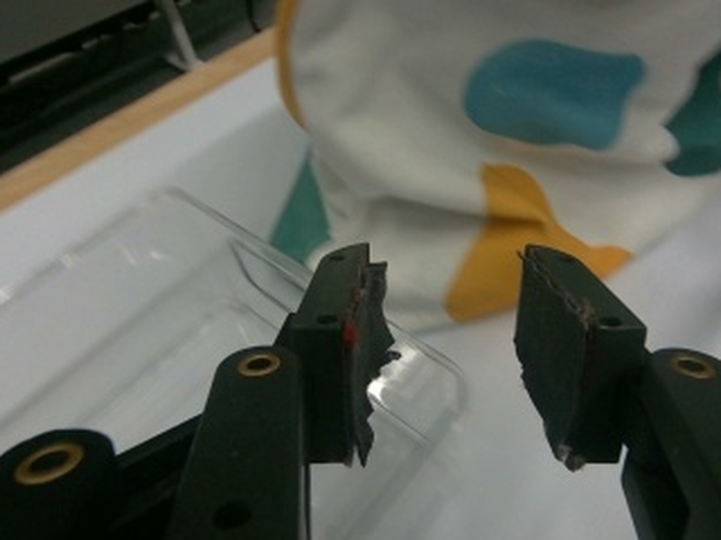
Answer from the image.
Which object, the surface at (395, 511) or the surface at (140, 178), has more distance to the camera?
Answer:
the surface at (140, 178)
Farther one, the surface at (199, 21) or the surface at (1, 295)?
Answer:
the surface at (199, 21)
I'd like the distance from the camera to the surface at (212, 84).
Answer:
463 millimetres
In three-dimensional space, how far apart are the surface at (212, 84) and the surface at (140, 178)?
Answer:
156 millimetres
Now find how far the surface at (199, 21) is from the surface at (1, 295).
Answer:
2049 millimetres
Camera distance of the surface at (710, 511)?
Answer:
47 millimetres
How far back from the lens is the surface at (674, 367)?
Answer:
65 millimetres
